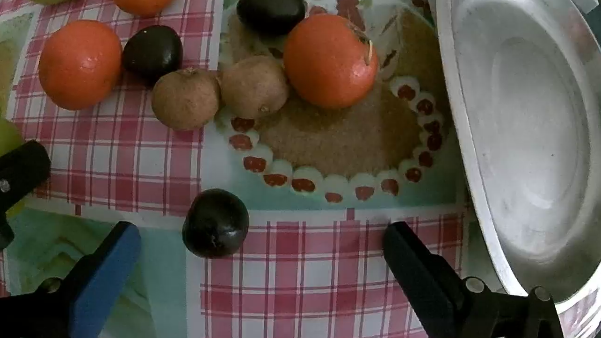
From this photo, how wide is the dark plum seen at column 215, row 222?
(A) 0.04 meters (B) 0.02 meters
(B) 0.02 meters
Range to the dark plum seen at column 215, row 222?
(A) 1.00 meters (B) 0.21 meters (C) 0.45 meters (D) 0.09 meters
(D) 0.09 meters
